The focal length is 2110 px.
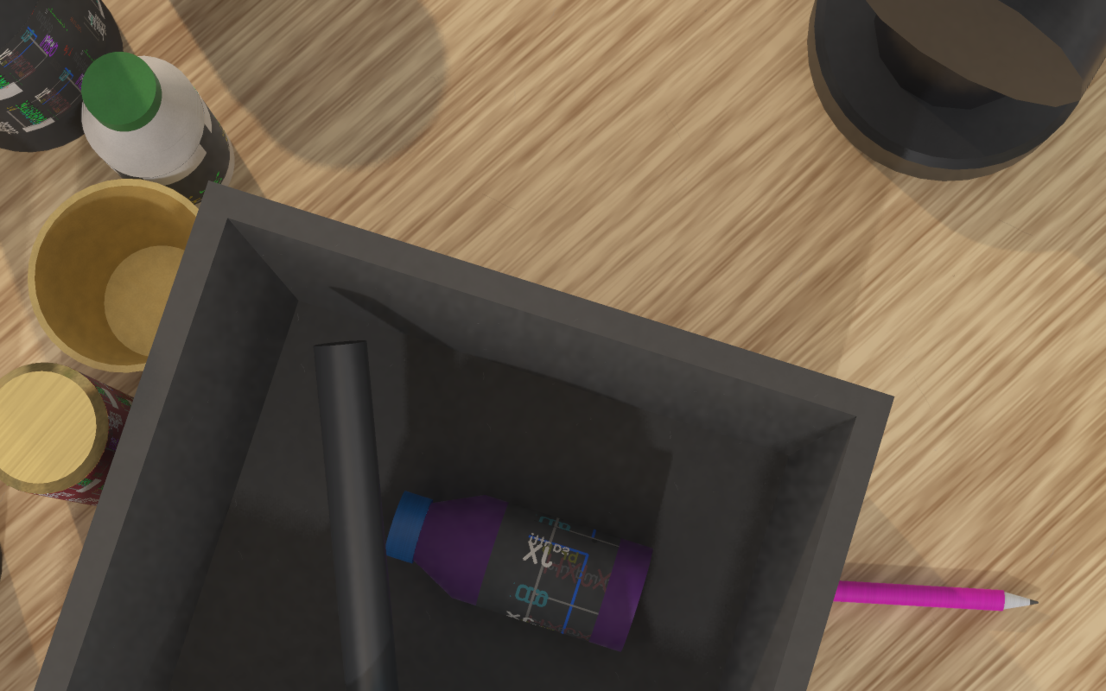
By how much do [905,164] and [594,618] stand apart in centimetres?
25.3

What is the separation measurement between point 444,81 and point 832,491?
0.333 metres

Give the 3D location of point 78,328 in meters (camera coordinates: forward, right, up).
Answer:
(0.932, -0.210, 0.007)

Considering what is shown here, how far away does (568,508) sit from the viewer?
969 mm

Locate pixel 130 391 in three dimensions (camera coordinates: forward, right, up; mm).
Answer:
(979, -196, -21)

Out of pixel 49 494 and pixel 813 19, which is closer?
pixel 49 494

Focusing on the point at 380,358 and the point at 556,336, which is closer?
the point at 556,336

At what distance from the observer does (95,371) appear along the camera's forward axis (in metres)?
0.980

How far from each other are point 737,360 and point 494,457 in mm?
237

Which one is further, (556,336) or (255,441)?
(255,441)

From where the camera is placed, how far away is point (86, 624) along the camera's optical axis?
29.45 inches

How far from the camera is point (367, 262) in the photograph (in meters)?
0.764

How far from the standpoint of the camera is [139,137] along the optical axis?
0.867 m

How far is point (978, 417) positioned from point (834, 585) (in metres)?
0.253

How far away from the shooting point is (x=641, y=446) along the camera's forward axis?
973 mm

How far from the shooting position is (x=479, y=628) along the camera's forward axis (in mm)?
963

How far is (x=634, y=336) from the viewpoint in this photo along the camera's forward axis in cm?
76.0
